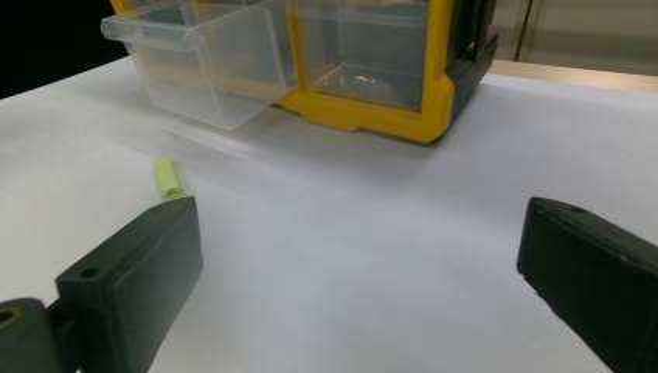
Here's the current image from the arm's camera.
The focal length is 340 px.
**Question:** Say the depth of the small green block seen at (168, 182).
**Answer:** 9.6 inches

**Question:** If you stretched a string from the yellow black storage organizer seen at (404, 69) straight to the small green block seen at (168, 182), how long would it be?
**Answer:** 7.5 inches

